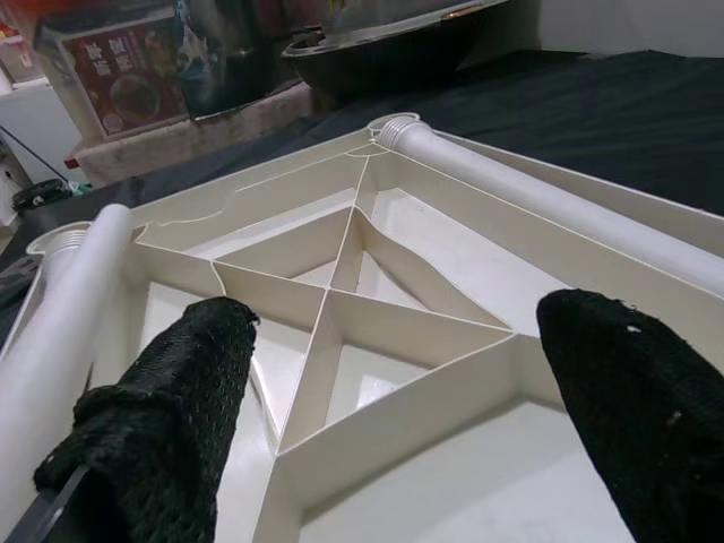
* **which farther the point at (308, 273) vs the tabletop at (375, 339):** The point at (308, 273).
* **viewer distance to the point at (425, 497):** 0.158 m.
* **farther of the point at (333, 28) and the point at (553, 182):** The point at (333, 28).
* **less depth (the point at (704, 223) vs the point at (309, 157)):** The point at (704, 223).
